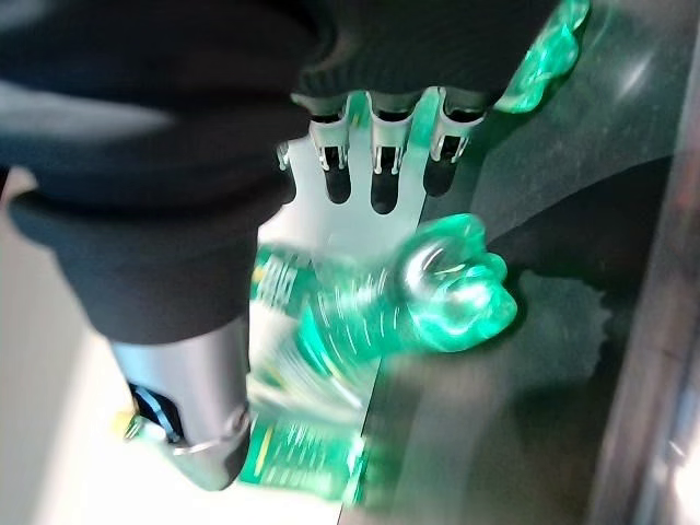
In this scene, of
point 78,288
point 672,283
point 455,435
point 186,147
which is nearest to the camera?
point 186,147

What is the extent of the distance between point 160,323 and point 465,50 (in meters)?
0.081

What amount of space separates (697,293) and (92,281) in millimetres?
144

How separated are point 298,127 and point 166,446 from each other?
3.76 inches

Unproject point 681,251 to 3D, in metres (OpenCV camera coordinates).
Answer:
(0.099, -0.008, 0.097)

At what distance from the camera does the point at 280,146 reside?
6.5cm

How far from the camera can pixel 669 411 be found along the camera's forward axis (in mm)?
88

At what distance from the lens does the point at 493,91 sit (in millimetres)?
80

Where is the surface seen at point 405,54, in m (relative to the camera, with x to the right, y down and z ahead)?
(0.013, -0.040, 0.062)

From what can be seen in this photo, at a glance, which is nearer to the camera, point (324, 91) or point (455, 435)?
point (324, 91)

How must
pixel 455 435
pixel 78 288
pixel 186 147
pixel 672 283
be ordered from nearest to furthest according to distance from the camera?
1. pixel 186 147
2. pixel 78 288
3. pixel 672 283
4. pixel 455 435

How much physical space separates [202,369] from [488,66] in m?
0.093

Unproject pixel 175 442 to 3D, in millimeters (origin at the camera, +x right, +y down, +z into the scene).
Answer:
(-45, 47, 100)

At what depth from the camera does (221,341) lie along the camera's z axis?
8.5cm

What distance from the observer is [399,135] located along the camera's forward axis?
0.460 feet

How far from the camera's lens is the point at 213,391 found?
9.3 cm

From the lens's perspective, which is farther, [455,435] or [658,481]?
[455,435]

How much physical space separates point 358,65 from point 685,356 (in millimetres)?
108

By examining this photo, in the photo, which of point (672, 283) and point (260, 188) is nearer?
point (260, 188)

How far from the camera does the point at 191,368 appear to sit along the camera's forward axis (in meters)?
0.086

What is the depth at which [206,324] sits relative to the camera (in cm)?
8.0

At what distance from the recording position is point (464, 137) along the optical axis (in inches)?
5.27
